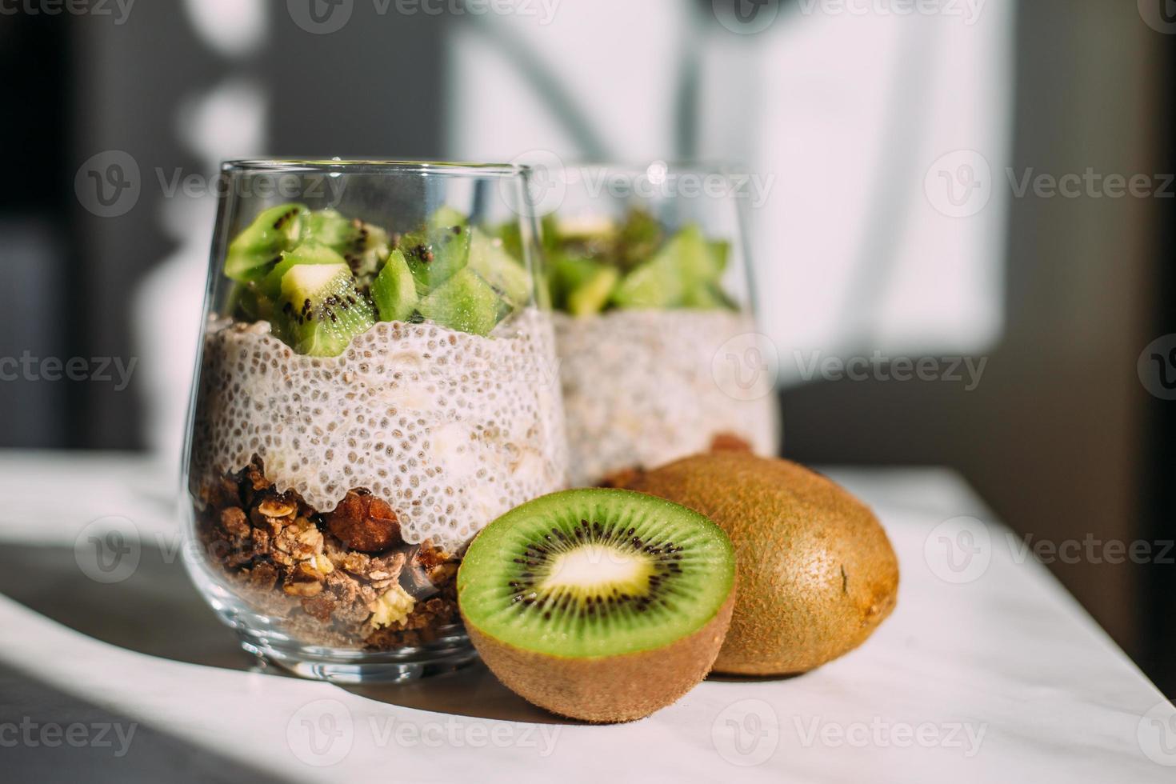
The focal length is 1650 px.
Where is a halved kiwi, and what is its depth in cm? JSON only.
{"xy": [598, 602], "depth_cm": 30.7}
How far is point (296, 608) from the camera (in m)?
0.319
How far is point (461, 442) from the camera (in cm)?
32.0
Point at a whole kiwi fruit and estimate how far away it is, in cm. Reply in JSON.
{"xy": [787, 558], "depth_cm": 32.5}
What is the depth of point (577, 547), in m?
0.317
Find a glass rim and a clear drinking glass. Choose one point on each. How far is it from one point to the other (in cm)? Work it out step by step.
Glass rim: at (370, 167), depth ≈ 31.8 cm
Clear drinking glass: at (365, 407), depth ≈ 31.3 cm
Difference across the image ≈ 4.6 cm
Depth difference = 31.8 - 31.3 = 0.5 cm
Straight-line distance = √(difference across the image² + depth difference²) = √(4.6² + 0.5²) = 4.6 cm
